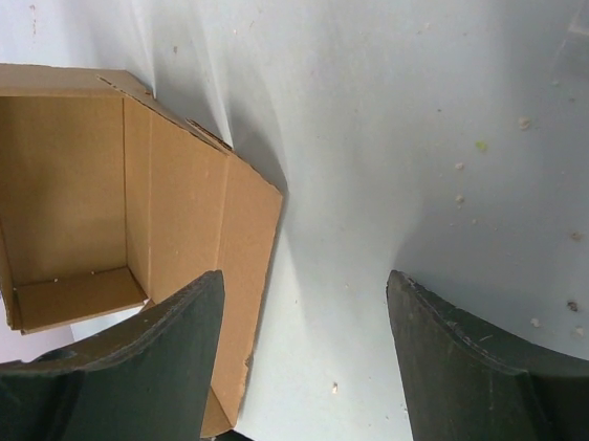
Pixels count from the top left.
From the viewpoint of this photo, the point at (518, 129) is 108 millimeters away.
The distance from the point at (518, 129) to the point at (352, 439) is 156 millimeters.
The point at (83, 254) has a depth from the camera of 351 millimeters.
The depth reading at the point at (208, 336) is 126 millimeters.
